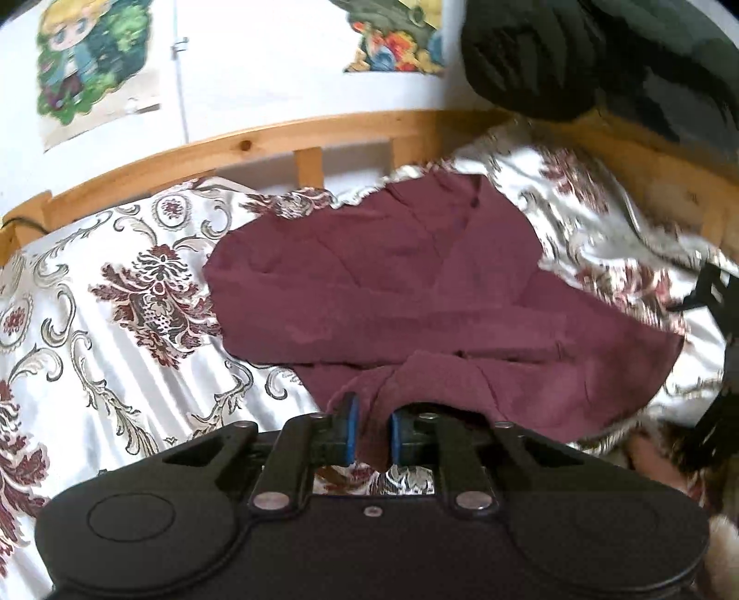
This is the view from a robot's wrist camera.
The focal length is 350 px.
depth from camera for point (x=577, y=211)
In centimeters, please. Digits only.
49
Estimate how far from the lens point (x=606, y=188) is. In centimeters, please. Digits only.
52
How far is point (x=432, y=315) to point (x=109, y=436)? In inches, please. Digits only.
13
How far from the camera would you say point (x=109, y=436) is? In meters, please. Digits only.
0.21
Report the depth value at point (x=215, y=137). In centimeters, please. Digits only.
48
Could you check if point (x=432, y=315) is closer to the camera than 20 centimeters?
no
